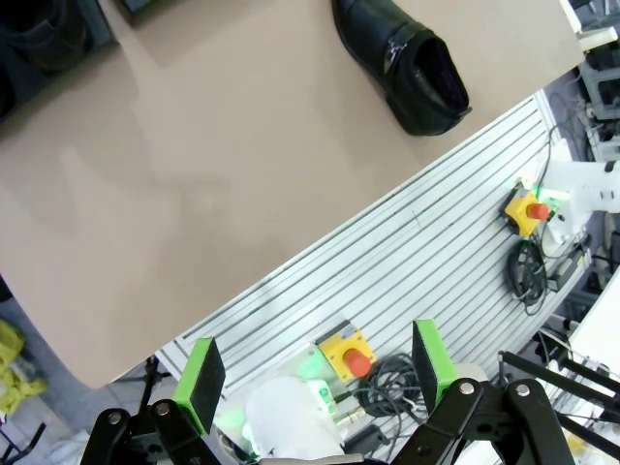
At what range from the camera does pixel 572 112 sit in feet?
5.794

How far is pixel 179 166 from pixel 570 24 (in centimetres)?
91.1

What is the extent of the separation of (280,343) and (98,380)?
0.318 m

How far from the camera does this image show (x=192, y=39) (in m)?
0.370

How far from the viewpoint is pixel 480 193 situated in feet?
2.272

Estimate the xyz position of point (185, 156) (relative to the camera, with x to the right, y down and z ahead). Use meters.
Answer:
(-0.152, -0.096, 0.390)

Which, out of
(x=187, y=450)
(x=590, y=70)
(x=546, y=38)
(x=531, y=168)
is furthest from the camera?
(x=590, y=70)

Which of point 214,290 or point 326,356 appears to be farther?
point 326,356

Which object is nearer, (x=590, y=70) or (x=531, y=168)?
(x=531, y=168)

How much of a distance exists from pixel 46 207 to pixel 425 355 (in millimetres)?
439

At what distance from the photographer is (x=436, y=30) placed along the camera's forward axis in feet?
1.530

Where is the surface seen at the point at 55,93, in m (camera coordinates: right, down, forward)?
(-0.320, -0.179, 0.326)

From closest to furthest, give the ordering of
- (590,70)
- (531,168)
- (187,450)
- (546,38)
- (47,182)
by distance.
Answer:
(187,450) < (47,182) < (546,38) < (531,168) < (590,70)

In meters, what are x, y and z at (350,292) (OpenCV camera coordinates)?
(0.065, 0.098, 0.631)

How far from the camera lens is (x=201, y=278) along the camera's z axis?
0.416 m

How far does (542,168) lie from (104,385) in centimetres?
100.0

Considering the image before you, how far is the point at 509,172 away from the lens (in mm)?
712

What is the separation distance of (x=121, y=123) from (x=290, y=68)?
0.220 metres

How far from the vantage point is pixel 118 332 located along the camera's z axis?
39.1 cm

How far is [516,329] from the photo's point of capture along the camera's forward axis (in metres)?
0.791

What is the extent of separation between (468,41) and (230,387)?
734mm

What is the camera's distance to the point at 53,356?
1128 millimetres

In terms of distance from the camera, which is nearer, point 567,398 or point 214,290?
point 214,290
